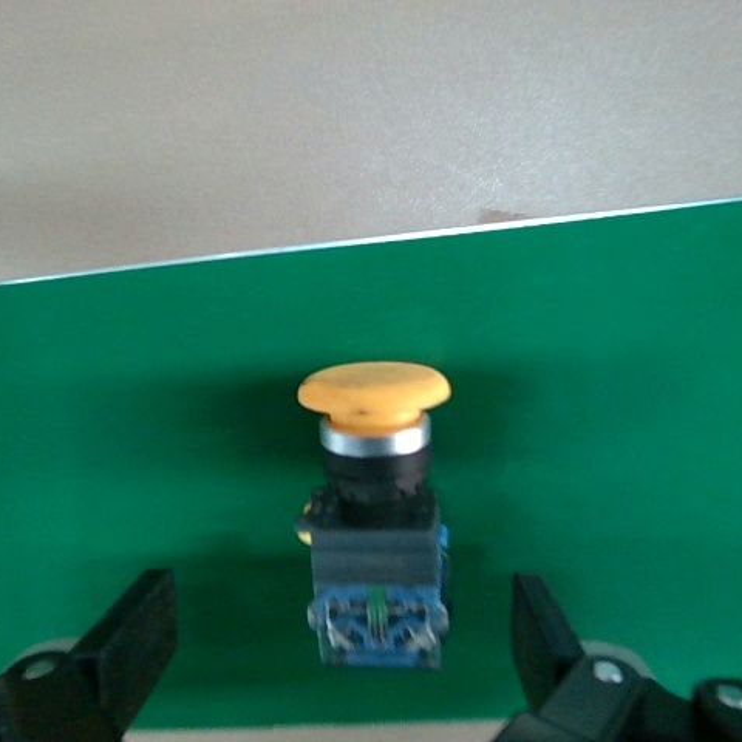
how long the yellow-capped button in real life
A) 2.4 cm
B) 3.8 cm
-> B) 3.8 cm
